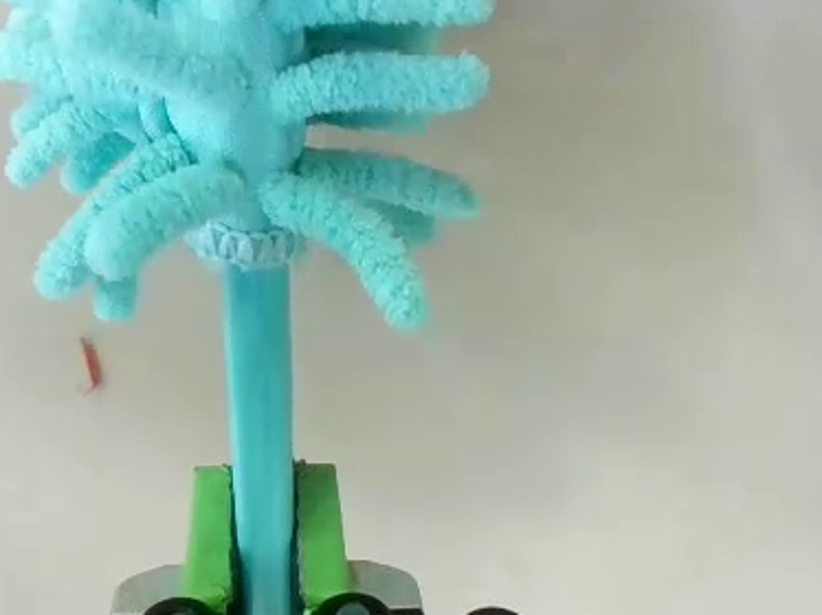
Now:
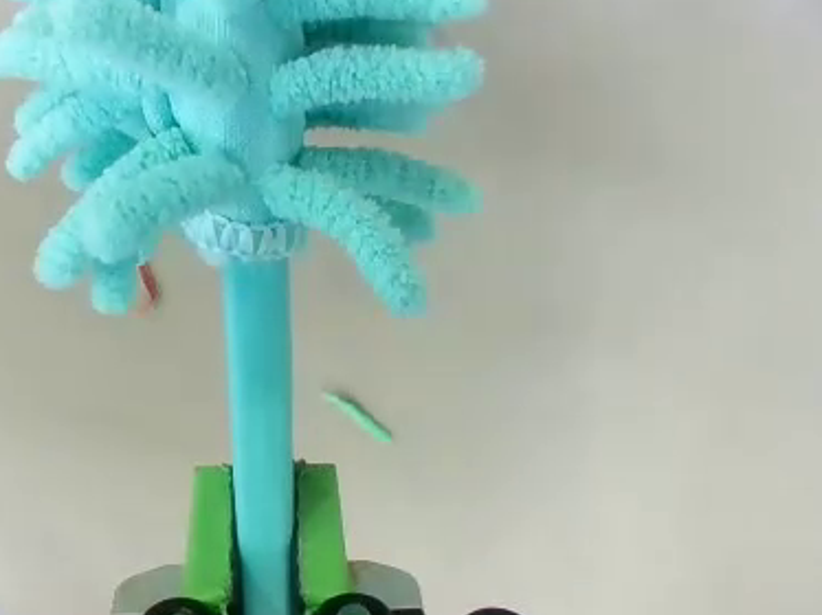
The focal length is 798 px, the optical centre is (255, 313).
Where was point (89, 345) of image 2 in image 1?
[41, 402]
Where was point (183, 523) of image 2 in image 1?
[106, 578]
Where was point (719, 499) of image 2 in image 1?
out of view
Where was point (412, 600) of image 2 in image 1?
on the gripper
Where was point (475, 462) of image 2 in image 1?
hidden
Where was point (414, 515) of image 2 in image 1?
out of view
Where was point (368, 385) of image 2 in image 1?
hidden
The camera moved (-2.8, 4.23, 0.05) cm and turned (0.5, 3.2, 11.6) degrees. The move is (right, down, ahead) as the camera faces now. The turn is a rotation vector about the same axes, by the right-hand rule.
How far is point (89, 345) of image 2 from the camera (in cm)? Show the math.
In image 1: (41, 402)
Lens distortion: small
Without the rotation = (41, 402) rotated by (-0.5, -3.2, -11.6) degrees = (16, 457)
Disparity in y = 457 − 345 = 112 px
Pixels from centre = 457 − 313 = 144 px
Depth = (focal length × move down − pixels from centre × move ahead) ÷ disparity = (798 × 4.23 − 144 × 0.05) ÷ 112 = (3375.54 − 7.2) ÷ 112 = 3368.34 ÷ 112 = 30.1 cm
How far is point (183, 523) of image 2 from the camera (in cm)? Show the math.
In image 1: (106, 578)
Lens distortion: too large to triangulate
Depth ≈ 32.1 cm
